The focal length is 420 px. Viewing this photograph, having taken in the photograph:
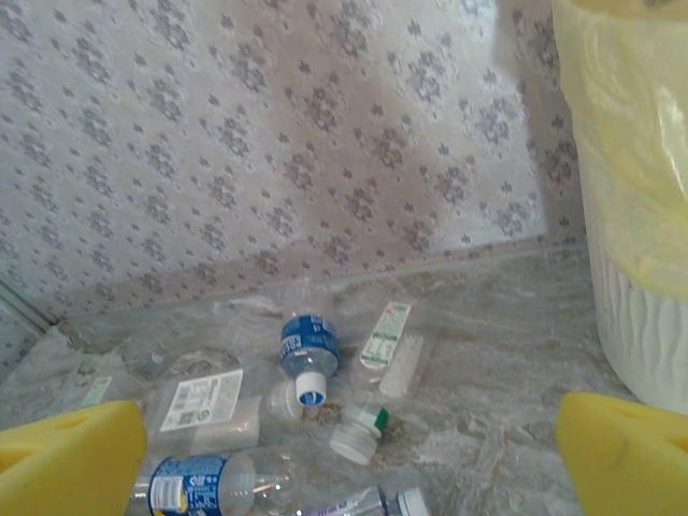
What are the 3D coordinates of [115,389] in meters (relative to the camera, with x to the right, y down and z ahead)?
(-0.326, 0.186, 0.591)

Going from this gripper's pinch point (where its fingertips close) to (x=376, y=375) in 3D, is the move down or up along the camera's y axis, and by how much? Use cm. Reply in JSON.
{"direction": "down", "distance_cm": 7.3}

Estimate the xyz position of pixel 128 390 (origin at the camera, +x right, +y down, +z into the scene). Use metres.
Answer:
(-0.302, 0.184, 0.579)

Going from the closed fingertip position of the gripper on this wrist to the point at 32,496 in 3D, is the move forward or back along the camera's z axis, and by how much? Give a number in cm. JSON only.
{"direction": "back", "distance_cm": 3.0}

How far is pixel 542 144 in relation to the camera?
44.2 centimetres

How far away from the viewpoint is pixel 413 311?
0.423 metres

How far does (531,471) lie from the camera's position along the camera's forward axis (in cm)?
33.1

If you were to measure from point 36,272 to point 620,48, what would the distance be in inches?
35.51

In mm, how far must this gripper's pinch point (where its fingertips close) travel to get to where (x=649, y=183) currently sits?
163

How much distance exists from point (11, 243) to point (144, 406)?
16.36 inches

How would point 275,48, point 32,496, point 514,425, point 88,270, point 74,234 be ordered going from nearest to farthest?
point 32,496 → point 514,425 → point 275,48 → point 74,234 → point 88,270

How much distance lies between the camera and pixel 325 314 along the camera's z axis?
1.803 feet

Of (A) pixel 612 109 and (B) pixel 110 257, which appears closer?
(A) pixel 612 109

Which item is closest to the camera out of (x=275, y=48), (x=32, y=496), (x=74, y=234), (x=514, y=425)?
(x=32, y=496)

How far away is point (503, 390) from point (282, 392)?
0.214 m

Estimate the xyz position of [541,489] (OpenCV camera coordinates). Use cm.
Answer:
(15.0, 17.8, 31.9)

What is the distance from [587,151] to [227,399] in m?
0.387

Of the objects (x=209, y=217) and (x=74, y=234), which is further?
(x=74, y=234)

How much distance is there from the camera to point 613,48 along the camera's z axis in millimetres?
175

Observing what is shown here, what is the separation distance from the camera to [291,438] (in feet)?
1.417

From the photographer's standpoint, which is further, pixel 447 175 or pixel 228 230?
pixel 228 230

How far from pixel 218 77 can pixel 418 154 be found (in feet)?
0.772

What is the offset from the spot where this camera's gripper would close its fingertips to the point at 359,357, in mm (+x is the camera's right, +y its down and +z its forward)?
(13, 60, 312)

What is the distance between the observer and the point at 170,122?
501 mm

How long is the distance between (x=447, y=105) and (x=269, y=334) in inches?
14.07

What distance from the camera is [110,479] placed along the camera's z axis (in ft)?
0.269

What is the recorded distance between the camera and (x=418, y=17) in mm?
384
